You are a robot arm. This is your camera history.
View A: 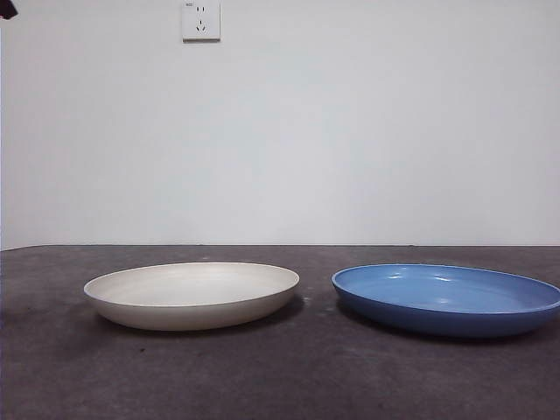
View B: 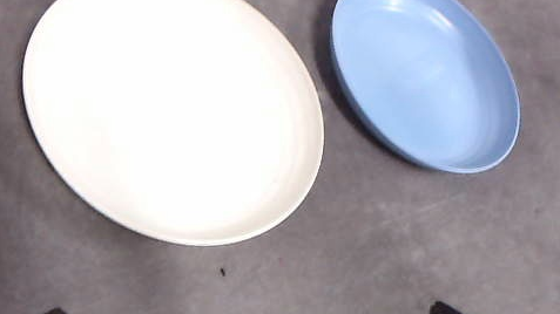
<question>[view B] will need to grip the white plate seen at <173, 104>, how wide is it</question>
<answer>8.0 inches</answer>
